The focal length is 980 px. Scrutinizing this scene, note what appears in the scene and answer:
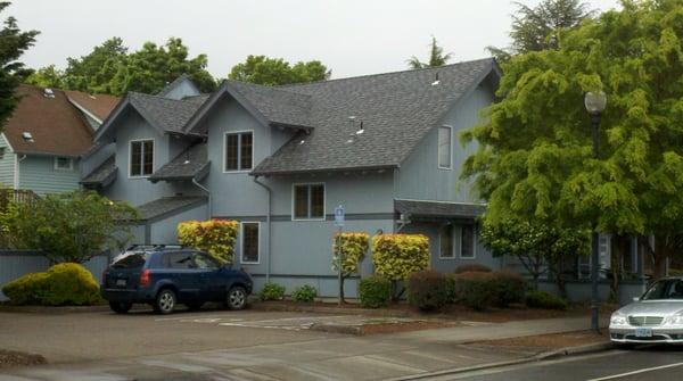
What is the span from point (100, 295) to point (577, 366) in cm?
1477

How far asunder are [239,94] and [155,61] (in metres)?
32.9

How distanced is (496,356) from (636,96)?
21.2 feet

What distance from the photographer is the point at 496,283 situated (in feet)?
83.0

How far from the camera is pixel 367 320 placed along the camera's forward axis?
2341cm

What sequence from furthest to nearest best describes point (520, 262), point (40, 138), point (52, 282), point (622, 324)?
1. point (40, 138)
2. point (520, 262)
3. point (52, 282)
4. point (622, 324)

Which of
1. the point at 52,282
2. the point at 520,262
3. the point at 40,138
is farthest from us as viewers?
the point at 40,138

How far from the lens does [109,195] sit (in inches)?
1409

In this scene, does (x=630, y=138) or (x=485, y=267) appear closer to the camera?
(x=630, y=138)

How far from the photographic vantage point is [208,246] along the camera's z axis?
1167 inches

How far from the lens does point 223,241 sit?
29875 mm

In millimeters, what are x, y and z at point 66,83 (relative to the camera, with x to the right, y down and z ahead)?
(-19032, -7408, 67750)

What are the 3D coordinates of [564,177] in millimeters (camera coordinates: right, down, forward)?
(4658, -262, 20484)

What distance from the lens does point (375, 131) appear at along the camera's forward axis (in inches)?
1175

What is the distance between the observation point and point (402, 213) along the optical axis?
27.8 meters

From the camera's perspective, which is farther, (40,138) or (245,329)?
(40,138)

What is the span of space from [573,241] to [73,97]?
2560 centimetres

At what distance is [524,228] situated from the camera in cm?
2811

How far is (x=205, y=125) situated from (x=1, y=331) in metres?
14.0

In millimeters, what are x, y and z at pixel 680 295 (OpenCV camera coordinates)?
(6808, 2105, 19672)

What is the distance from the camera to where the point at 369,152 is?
28594 mm

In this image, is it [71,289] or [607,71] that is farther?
[71,289]

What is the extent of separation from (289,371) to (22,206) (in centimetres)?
1559
